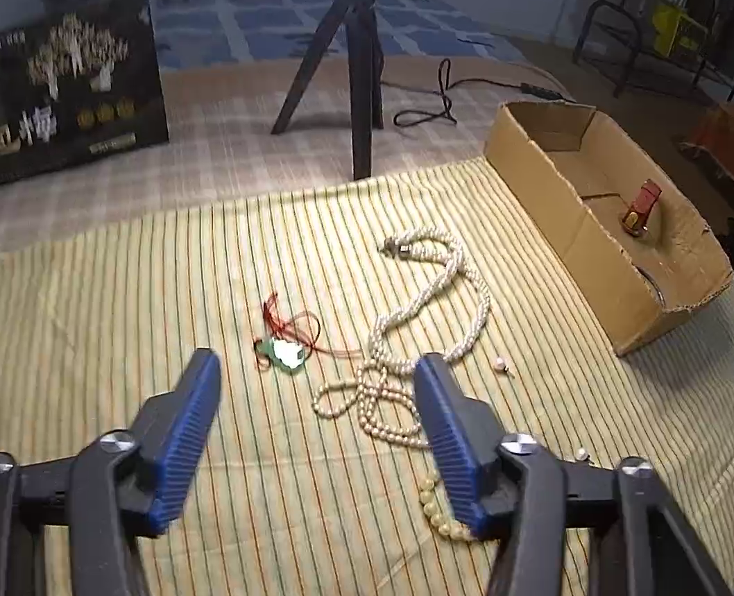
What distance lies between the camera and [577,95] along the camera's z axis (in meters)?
1.440

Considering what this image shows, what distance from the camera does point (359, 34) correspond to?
29.1 centimetres

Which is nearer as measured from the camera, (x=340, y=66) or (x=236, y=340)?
(x=236, y=340)

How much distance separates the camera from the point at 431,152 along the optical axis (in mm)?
415

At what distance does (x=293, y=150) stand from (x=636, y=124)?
1669 millimetres

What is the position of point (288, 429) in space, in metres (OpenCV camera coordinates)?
(-0.043, 0.076, 0.236)

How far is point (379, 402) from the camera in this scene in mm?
255

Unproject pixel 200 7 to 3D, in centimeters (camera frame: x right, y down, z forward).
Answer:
(-31.3, -56.4, 64.7)

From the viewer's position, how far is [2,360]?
209 millimetres

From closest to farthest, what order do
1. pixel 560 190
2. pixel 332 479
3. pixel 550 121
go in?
pixel 332 479 → pixel 560 190 → pixel 550 121

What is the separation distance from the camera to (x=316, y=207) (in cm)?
33.9

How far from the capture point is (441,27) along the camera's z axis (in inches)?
28.79

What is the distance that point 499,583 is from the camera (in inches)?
2.04

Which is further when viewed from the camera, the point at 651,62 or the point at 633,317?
the point at 651,62

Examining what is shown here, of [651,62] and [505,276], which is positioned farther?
[651,62]

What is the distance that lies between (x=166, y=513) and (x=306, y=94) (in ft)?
1.541

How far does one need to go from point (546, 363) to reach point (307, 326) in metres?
0.172

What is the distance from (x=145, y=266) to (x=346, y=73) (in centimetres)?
36.7

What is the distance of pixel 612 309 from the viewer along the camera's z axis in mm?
299

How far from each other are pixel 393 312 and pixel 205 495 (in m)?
0.164

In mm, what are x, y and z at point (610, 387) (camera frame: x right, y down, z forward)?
(188, 72, 286)

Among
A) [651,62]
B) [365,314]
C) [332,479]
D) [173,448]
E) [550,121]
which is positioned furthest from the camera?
[651,62]

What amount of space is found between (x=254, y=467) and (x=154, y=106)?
32.5 centimetres
